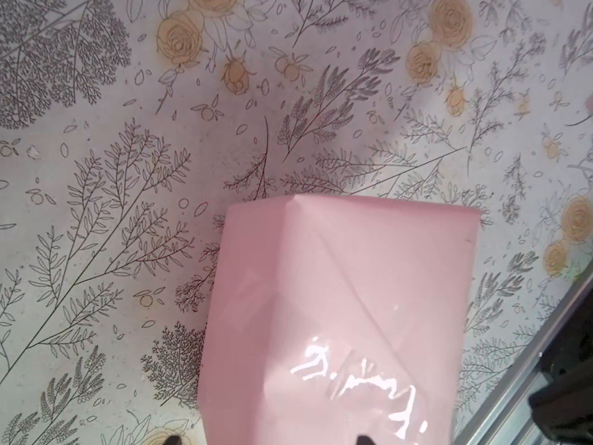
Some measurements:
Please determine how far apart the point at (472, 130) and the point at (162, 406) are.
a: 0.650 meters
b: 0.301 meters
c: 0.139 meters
b
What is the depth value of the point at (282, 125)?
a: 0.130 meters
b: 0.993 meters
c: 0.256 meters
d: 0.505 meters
c
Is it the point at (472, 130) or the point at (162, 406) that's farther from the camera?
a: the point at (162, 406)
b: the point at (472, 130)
b
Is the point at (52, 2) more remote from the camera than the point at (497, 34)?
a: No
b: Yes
a
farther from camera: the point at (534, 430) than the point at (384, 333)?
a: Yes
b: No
a
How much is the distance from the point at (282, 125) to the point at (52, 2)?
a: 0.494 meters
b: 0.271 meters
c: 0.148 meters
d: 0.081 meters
c
